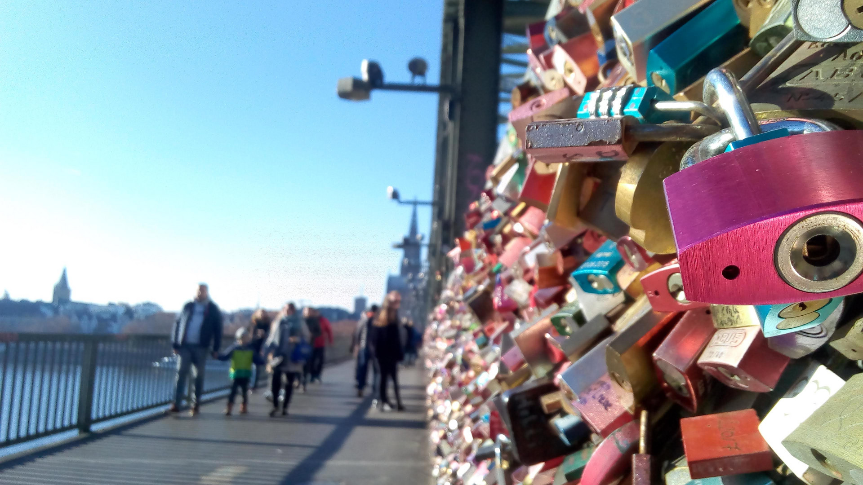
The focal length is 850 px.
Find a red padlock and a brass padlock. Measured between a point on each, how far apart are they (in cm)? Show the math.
Red padlock: at (684, 359), depth ~ 32.7 cm
Brass padlock: at (637, 350), depth ~ 35.2 cm
Offset in the image plane ~ 1.2 cm
Depth offset = 35.2 - 32.7 = 2.5 cm
Straight-line distance = sqrt(offset in the image plane**2 + depth offset**2) = sqrt(1.2**2 + 2.5**2) = 2.8 cm
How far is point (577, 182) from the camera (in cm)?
39.0
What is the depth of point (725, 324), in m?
0.321
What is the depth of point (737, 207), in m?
0.239
